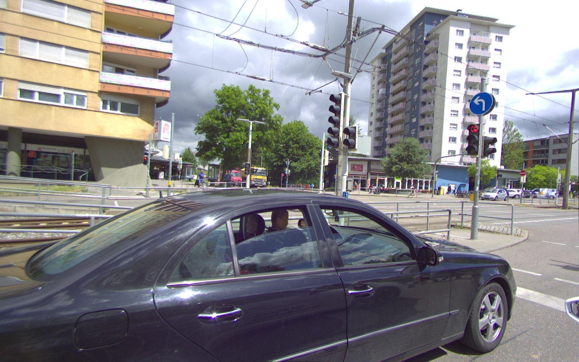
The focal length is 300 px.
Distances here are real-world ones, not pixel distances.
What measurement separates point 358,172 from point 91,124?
153 ft

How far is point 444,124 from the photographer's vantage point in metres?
63.8

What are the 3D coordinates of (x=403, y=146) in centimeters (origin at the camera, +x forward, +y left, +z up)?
(4911, -1841, 581)

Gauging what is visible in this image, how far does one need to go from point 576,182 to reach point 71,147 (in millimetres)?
97662

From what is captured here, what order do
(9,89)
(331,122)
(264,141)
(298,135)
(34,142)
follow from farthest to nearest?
(298,135), (264,141), (34,142), (9,89), (331,122)

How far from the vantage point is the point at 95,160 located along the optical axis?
2305 centimetres

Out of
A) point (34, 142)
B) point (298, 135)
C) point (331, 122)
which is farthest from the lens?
point (298, 135)

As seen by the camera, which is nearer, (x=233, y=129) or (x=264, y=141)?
(x=233, y=129)

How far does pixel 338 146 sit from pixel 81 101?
22.1 meters

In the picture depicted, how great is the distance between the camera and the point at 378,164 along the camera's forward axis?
58.7m

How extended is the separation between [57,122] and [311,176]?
4402cm

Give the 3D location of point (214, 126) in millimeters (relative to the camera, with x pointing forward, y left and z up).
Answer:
(29547, 7647, 5431)

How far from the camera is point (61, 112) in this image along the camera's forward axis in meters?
20.8

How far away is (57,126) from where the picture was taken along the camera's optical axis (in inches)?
814

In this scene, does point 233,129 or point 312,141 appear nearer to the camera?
point 233,129

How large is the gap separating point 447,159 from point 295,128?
33609mm

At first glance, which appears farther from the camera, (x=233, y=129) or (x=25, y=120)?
(x=233, y=129)

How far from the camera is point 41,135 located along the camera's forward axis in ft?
77.0

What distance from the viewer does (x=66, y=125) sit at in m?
20.9

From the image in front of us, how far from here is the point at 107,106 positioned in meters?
22.1

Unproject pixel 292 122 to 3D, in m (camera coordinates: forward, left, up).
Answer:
(66.56, -0.26, 13.16)

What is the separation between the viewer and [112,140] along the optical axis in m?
23.3

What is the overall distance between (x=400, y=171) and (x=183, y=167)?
37729 mm
